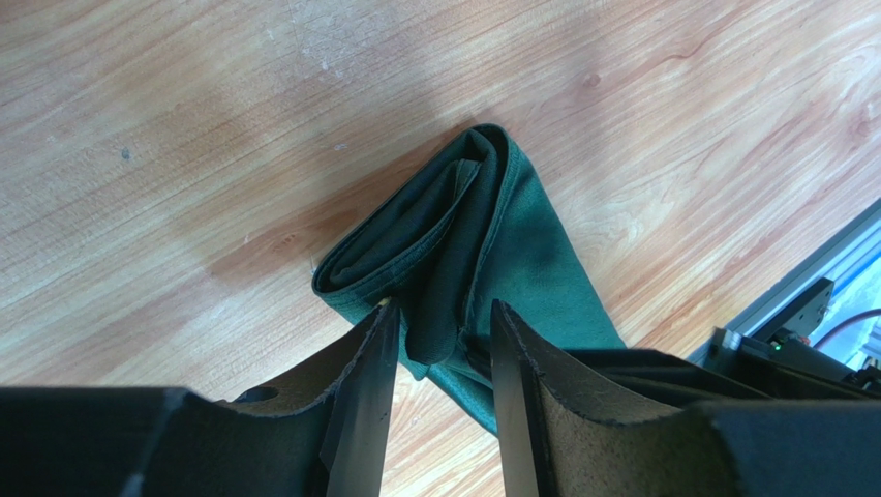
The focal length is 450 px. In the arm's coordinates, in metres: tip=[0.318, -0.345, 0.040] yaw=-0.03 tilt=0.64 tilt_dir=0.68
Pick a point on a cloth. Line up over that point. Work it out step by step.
Cloth: at (460, 245)
Where the gripper would land: (444, 307)
Error right in the picture ≈ 0.012 m
Error up in the picture ≈ 0.015 m
Picture right, in the arm's axes = (cos(yaw), sin(yaw)) = (cos(-0.03), sin(-0.03)) = (1.000, -0.030)
Picture up, in the arm's axes = (-sin(yaw), cos(yaw)) = (0.030, 1.000)
Move = error right · picture right + error up · picture up = 0.012 · (1.000, -0.030) + 0.015 · (0.030, 1.000) = (0.012, 0.015) m
Target = tip + move = (0.318, -0.345) + (0.012, 0.015) = (0.330, -0.330) m
Length of the move = √(0.012² + 0.015²) = 0.019 m
Lined up before the move (within 0.02 m)? 0.019 < 0.02, so yes
